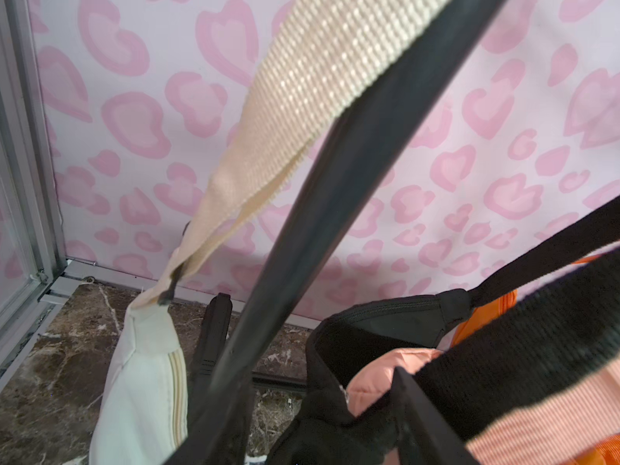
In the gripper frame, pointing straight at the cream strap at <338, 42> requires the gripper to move up.
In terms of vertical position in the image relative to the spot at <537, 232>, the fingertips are further down.
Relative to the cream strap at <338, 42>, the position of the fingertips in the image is lower.
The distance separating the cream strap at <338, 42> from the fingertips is 0.097 meters.
